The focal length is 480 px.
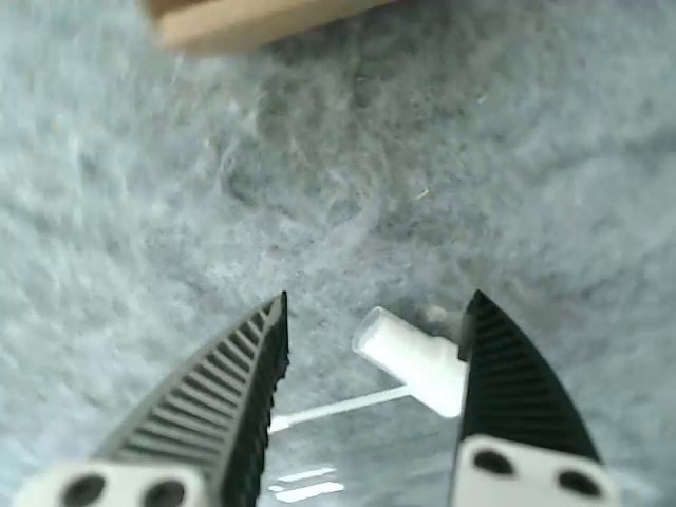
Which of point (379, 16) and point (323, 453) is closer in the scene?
point (379, 16)

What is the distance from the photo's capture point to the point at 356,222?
160 mm

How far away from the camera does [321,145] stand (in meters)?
0.153

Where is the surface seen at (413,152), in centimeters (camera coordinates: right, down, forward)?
(2.4, -3.3, 15.3)

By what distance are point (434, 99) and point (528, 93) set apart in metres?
0.029

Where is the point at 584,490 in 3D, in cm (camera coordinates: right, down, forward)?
(3.7, 3.5, 7.1)

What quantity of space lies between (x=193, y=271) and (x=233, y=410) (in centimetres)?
8.7

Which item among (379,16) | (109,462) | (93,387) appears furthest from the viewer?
(93,387)

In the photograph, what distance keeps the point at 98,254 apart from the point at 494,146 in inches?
5.43

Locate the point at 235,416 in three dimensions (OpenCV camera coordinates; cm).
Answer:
(-1.9, 3.0, 8.8)

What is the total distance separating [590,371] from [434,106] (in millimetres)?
113

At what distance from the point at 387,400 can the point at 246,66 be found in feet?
0.419

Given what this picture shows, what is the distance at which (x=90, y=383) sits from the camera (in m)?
0.184

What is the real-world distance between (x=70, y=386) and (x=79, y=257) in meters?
0.054

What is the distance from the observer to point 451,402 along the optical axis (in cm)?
17.0

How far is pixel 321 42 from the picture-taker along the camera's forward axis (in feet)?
0.470

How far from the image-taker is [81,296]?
6.76 inches

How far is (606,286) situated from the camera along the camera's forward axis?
166 mm

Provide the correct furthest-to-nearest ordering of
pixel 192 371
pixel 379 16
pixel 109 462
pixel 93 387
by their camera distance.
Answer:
pixel 93 387 → pixel 379 16 → pixel 192 371 → pixel 109 462

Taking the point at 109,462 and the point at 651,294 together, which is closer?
the point at 109,462

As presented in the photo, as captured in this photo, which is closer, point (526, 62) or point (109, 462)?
point (109, 462)

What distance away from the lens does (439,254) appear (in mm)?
163

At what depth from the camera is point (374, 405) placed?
183 millimetres
